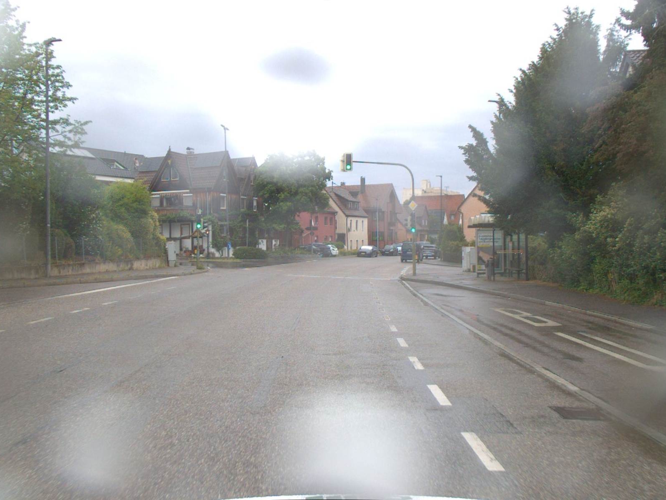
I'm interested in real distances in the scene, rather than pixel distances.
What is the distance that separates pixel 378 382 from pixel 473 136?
1861 cm

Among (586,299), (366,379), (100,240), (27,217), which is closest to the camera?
(366,379)

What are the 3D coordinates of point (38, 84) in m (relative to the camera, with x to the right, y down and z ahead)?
(-10.63, -5.68, 24.05)

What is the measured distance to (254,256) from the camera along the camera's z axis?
62.0 meters

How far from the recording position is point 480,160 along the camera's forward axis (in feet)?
82.1

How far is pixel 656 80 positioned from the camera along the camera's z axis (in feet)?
39.5

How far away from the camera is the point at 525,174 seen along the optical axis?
22.2 metres

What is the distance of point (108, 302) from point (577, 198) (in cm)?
1536

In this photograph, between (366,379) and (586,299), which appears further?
(586,299)

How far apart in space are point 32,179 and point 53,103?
10.7 ft

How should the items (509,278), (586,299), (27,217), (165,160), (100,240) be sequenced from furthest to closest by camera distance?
(165,160), (100,240), (509,278), (27,217), (586,299)

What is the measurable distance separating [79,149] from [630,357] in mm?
21885

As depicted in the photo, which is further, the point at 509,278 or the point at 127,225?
the point at 127,225

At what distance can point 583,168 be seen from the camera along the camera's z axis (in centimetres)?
2190

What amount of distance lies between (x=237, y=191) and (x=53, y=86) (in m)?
42.3

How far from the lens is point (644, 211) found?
17.1 m

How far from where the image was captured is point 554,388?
771 cm

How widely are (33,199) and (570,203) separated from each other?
19.1m

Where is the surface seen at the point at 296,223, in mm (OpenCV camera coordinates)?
(-3636, -2573, 67732)

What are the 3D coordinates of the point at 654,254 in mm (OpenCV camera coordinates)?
(7583, 111, 15990)

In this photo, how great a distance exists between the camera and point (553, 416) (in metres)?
6.59

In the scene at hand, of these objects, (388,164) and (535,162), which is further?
(388,164)

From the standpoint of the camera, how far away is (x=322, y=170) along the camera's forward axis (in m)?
66.3
